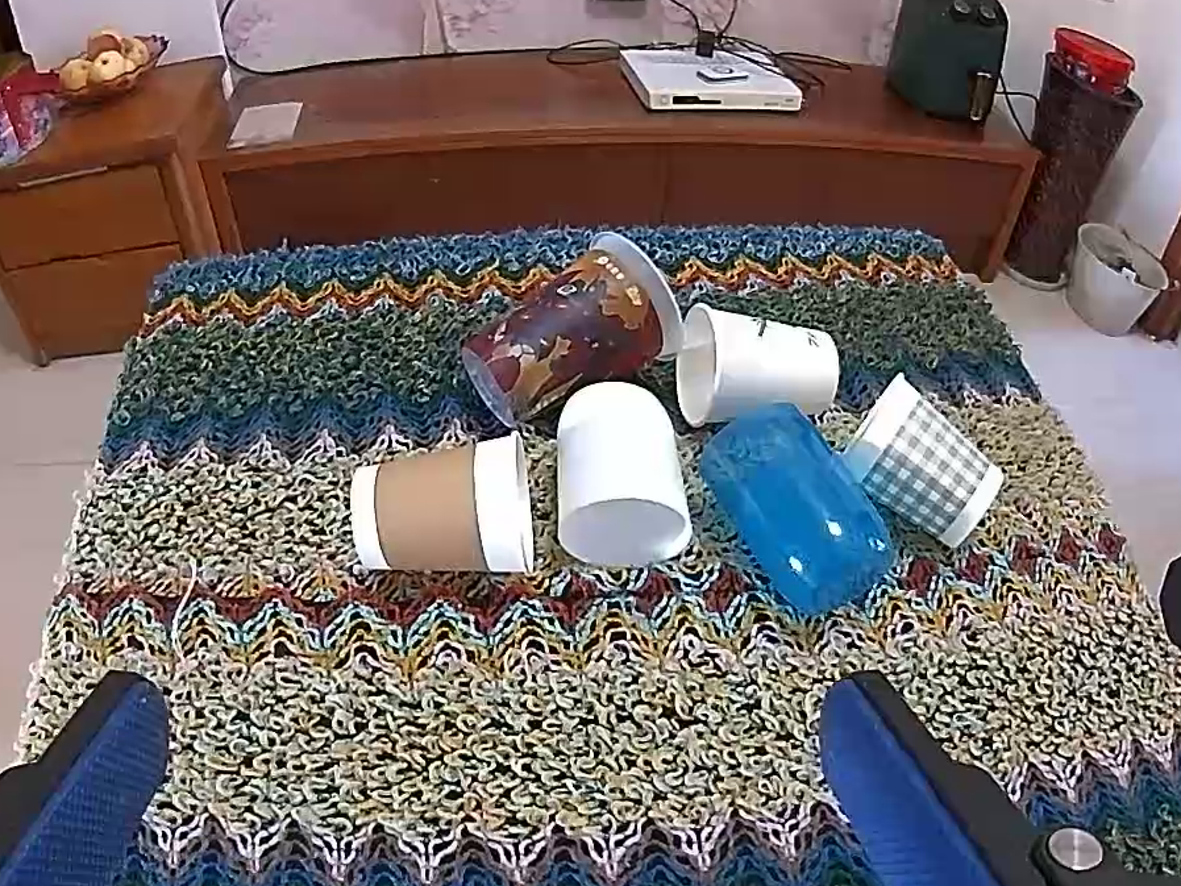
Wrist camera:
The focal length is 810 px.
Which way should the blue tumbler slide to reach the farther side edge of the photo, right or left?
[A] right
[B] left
B
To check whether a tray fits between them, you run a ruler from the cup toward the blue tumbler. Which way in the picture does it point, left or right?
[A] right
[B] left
A
